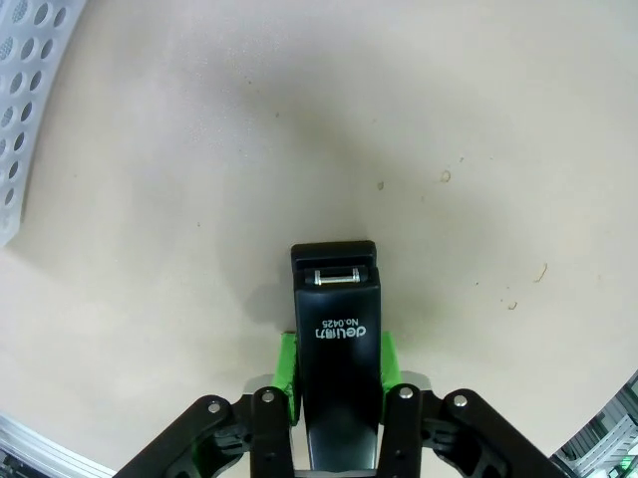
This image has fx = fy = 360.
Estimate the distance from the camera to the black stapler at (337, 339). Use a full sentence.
The depth of the black stapler at (337, 339) is 117 millimeters.
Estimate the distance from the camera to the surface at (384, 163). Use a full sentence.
The depth of the surface at (384, 163) is 117 millimeters.
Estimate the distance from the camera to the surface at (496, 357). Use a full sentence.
The depth of the surface at (496, 357) is 154 millimeters.
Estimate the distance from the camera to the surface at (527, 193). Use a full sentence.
The depth of the surface at (527, 193) is 120 millimeters.
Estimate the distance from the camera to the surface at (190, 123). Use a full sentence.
The depth of the surface at (190, 123) is 111 millimeters.
